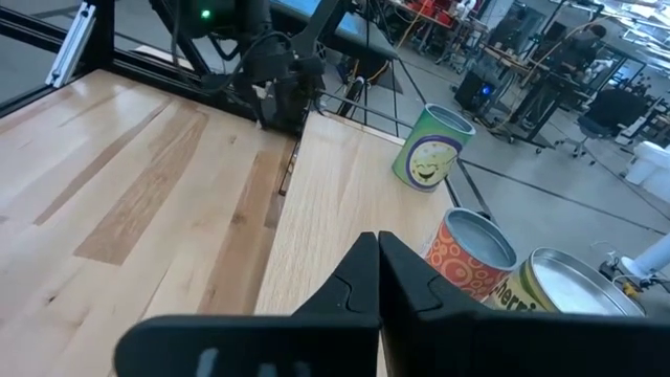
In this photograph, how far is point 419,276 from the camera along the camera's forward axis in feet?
0.244

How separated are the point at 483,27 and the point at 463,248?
542.1 centimetres

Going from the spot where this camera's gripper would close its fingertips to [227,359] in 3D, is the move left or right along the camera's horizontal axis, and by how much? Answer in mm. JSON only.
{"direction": "left", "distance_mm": 23}

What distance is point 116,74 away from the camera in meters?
0.639

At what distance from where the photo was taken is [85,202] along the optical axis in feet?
1.287

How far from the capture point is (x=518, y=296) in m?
0.172

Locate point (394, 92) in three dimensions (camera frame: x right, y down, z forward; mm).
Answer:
(651, -1216, 4196)

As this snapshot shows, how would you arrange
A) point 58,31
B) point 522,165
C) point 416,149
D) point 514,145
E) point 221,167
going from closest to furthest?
point 416,149, point 221,167, point 58,31, point 522,165, point 514,145

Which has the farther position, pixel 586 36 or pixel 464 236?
pixel 586 36

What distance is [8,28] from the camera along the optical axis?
1.962ft

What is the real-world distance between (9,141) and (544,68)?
17.450 ft

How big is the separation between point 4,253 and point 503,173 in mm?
3771

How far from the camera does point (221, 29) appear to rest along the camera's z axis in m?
0.457

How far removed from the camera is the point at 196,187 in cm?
48.1

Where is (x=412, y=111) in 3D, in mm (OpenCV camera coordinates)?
(818, -912, 3889)

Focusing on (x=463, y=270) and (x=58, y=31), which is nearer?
(x=463, y=270)

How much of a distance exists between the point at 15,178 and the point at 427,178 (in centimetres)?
47.0

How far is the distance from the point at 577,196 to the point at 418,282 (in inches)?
180.14

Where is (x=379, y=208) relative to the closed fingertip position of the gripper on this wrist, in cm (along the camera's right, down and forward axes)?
(2.8, -0.1, 23.6)

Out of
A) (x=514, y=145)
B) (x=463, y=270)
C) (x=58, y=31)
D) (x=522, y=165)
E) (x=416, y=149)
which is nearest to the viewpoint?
(x=463, y=270)

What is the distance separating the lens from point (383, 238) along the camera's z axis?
3.99 inches

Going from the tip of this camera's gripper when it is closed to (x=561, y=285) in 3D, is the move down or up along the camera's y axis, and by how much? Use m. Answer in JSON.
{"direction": "down", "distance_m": 0.030}

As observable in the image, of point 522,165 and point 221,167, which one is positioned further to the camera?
point 522,165

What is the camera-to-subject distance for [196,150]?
21.67 inches

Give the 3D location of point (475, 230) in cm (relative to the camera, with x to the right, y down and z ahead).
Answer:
(11.1, 3.2, 28.0)

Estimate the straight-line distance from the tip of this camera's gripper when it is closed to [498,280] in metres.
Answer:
0.178

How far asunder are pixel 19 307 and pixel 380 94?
153.77 inches
